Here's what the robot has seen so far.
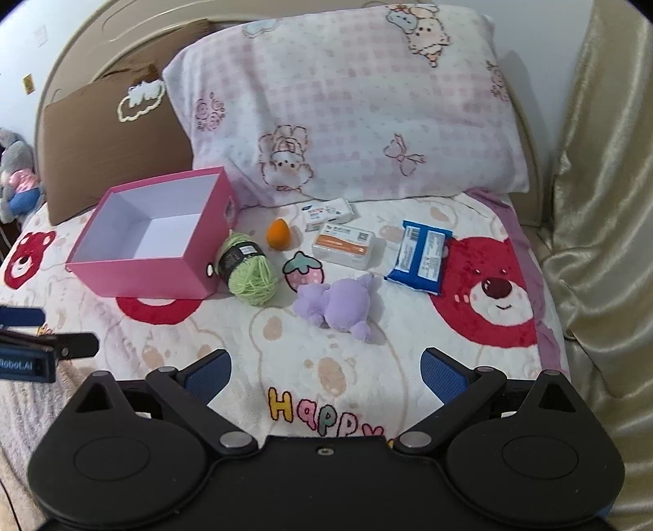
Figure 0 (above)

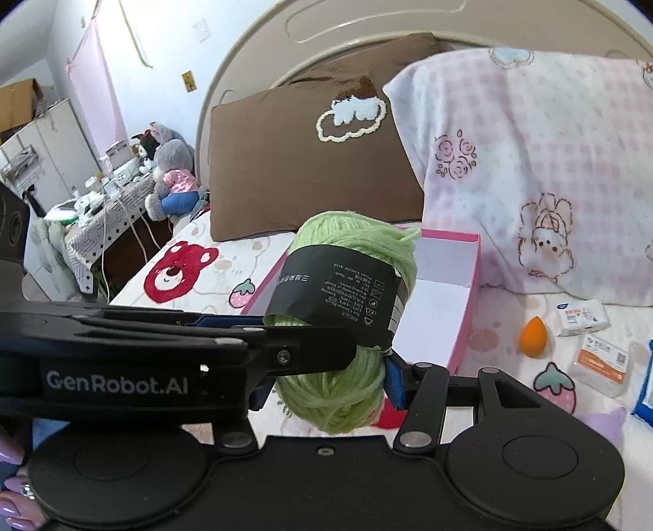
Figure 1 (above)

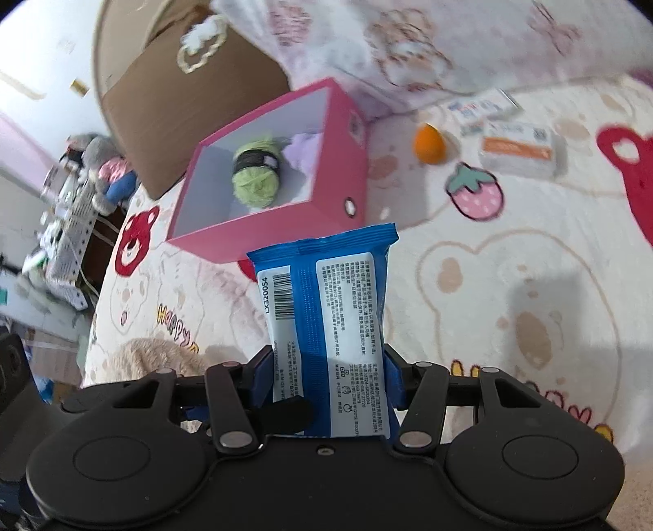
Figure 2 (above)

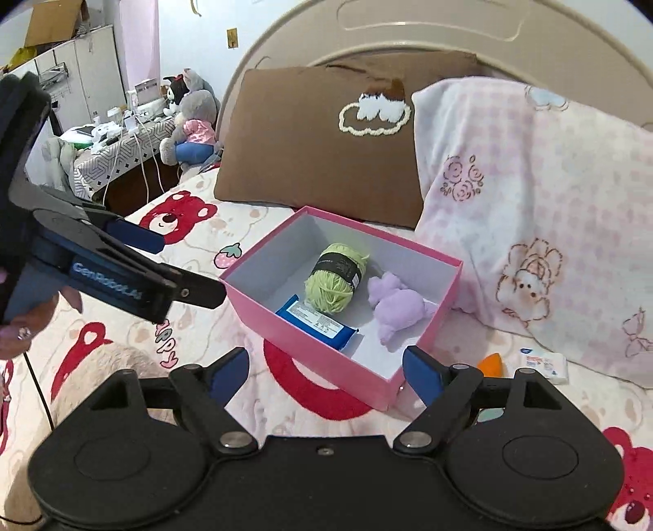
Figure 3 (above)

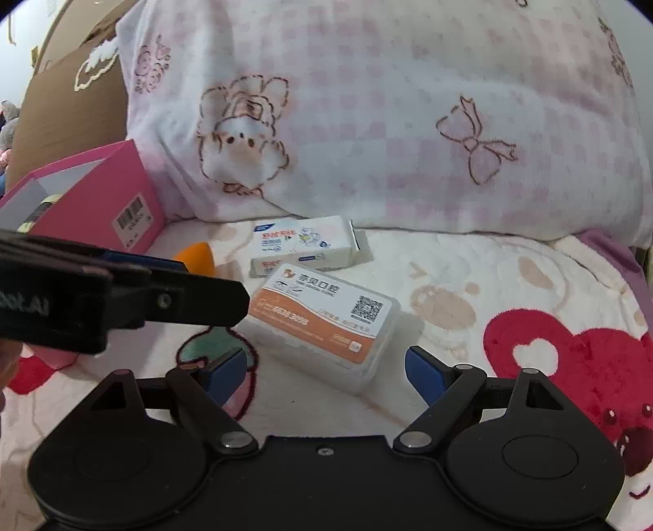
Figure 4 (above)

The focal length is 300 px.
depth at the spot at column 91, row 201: 7.5 inches.
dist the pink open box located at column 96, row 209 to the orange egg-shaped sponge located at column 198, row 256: 4.3 inches.
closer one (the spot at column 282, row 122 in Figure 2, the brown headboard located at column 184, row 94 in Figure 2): The spot at column 282, row 122 in Figure 2.
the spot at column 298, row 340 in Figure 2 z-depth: 5.1 inches.
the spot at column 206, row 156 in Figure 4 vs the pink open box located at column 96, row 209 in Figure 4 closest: The pink open box located at column 96, row 209 in Figure 4.
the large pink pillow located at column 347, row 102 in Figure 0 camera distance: 18.0 inches.
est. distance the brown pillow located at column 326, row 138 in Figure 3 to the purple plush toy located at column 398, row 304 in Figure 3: 14.1 inches.
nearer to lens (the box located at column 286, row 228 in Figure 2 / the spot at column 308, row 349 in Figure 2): The spot at column 308, row 349 in Figure 2.
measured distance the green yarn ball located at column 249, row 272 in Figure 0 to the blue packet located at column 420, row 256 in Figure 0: 9.7 inches.
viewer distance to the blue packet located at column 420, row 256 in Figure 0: 17.1 inches.
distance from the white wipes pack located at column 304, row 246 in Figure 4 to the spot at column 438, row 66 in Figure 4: 7.9 inches.
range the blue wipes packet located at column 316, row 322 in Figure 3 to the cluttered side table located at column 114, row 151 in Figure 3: 45.2 inches.
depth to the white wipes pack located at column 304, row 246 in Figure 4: 8.9 inches.
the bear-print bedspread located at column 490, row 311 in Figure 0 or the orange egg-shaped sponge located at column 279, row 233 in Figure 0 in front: The bear-print bedspread.
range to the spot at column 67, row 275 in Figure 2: 38.6 inches.
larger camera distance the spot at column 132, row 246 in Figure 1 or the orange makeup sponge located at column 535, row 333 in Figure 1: The spot at column 132, row 246 in Figure 1.
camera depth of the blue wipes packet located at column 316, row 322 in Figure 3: 17.5 inches.
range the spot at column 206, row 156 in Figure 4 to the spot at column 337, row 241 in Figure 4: 6.0 inches.
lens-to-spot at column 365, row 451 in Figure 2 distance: 2.2 inches.
